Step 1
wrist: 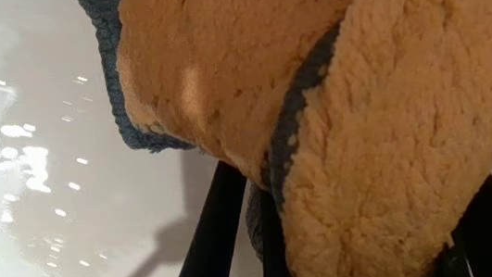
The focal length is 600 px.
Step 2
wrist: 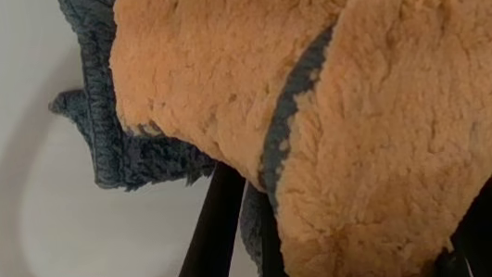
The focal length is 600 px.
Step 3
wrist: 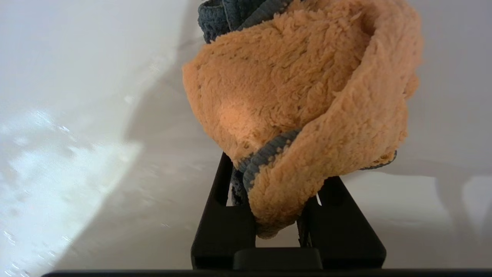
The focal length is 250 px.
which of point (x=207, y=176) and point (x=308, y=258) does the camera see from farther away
Point (x=207, y=176)
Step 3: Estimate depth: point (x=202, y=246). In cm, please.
Approximately 7.1 cm
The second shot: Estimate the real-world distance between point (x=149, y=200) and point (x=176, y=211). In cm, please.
Approximately 0.7 cm
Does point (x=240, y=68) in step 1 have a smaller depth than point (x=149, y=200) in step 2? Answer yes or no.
Yes
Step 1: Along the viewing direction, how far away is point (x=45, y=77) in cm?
Approximately 27.7 cm
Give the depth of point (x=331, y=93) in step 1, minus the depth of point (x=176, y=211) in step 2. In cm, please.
-6.9 cm
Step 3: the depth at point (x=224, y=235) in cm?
Approximately 7.4 cm
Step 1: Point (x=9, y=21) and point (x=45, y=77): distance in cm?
Approximately 2.9 cm
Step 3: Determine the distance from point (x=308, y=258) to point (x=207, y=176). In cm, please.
Approximately 10.0 cm
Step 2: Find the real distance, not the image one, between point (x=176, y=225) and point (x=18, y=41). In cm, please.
Approximately 5.5 cm
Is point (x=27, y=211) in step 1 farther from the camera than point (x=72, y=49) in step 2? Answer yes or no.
Yes
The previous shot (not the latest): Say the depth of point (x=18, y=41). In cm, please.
Approximately 13.9 cm
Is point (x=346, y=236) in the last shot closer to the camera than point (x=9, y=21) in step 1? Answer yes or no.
Yes
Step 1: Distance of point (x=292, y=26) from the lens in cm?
Approximately 8.2 cm
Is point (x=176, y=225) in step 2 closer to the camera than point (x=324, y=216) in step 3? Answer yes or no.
No
